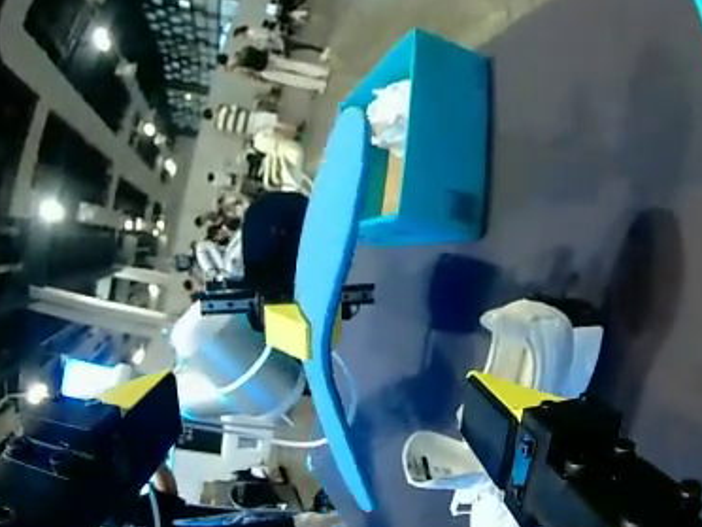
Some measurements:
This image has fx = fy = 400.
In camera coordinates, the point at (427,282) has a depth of 0.7 m.
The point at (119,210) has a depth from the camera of 6.4 m.
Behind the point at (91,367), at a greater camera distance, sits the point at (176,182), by 5.1 m.
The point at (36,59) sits 3.9 m from the camera.
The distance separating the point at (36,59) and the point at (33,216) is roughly 2.5 m.
